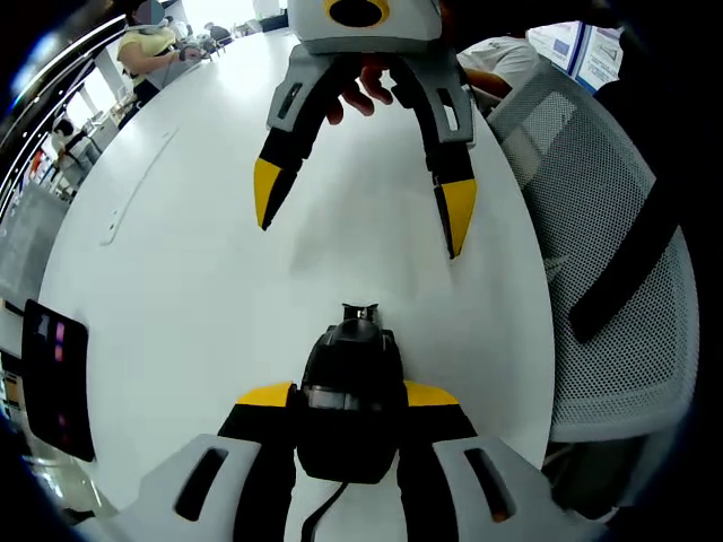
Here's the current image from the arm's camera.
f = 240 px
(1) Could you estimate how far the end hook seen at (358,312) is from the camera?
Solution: Around 0.177 m.
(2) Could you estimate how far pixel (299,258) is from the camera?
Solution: Around 0.207 m.
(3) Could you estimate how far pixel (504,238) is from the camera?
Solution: Around 0.207 m.
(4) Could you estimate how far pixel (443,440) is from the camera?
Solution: Around 0.061 m.
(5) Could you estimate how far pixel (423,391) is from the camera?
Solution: Around 0.095 m.
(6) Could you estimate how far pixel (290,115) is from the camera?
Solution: Around 0.121 m.
